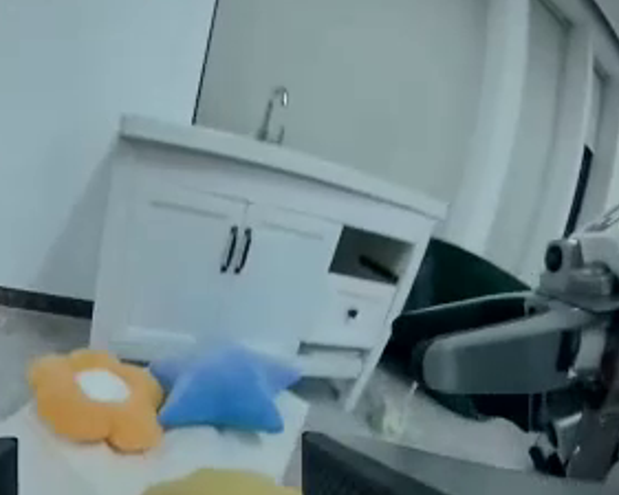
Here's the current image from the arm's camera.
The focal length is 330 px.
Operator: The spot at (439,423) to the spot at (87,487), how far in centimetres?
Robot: 139.8
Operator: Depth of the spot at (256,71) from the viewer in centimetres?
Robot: 130.8
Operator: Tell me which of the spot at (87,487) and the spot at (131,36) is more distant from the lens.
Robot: spot at (131,36)
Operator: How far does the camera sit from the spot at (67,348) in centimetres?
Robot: 91.0
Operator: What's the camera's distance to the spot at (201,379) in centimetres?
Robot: 63.6
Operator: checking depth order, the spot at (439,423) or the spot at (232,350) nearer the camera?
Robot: spot at (232,350)
